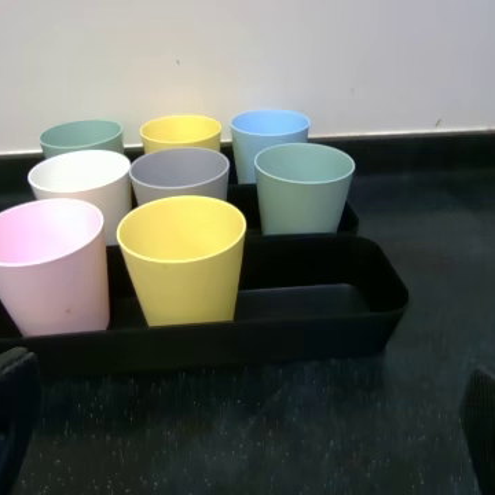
Prompt: What gripper opening do I need for the yellow cup at column 180, row 233, in cm? Format: JSON
Response: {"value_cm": 6.5}

Prompt: Work out how far the yellow cup at column 180, row 233 is from the pale pink cup at column 37, row 246. Answer in cm. Format: JSON
Response: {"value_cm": 9.6}

